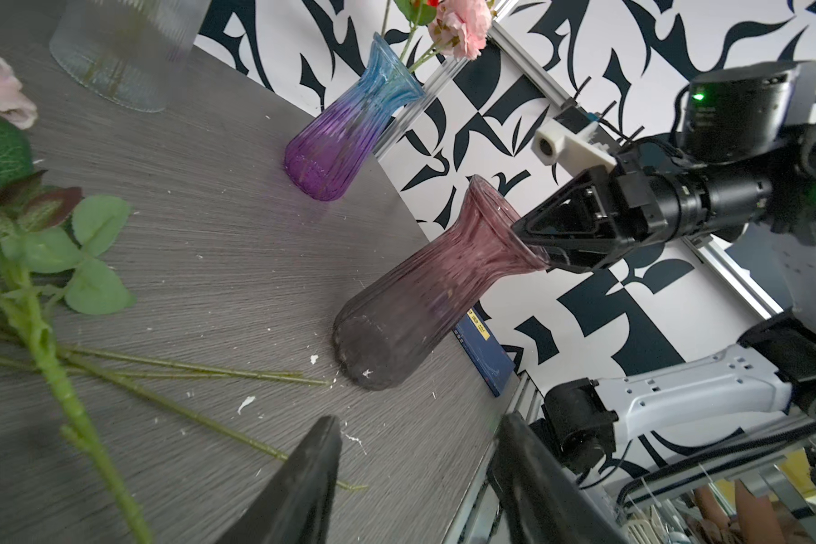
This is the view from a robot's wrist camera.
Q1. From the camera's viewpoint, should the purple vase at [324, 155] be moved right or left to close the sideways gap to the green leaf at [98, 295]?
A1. Left.

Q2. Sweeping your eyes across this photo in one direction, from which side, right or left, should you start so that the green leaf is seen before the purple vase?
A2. Left.

